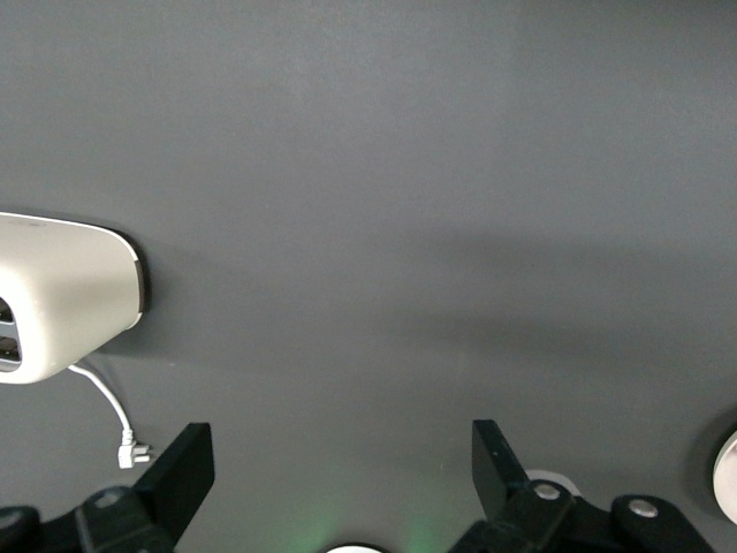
What distance is the white appliance seen at (58, 304) from the camera at? Answer: 42 centimetres
How far apart are the white appliance seen at (58, 304) and the point at (121, 372) in real space, point to point? Answer: 22 centimetres
Which lies at a shorter distance from the camera: the point at (24, 131) or the point at (536, 91)? Answer: the point at (536, 91)
